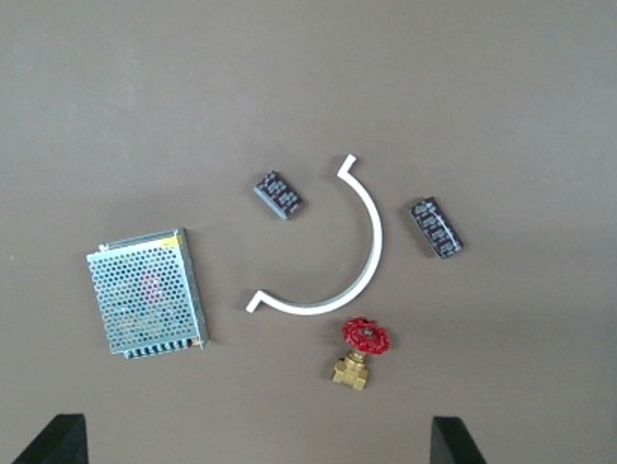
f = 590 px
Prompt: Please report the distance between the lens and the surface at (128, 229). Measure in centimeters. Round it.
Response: Roughly 64 centimeters.

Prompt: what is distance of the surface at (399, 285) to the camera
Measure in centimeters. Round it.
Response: Roughly 64 centimeters.

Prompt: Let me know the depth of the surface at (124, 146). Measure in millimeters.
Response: Roughly 632 millimeters.

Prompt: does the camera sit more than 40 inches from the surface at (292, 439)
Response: No.

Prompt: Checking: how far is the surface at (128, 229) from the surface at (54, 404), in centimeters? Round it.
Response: Roughly 22 centimeters.

